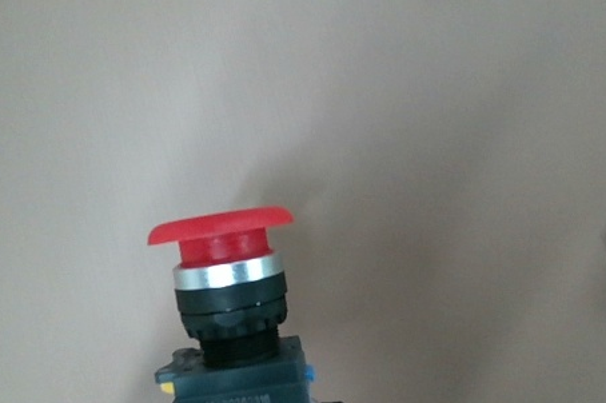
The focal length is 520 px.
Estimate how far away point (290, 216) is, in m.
0.14
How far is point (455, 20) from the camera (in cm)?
21.6
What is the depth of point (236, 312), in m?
0.13
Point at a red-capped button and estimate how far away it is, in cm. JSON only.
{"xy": [219, 238], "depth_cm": 13.0}
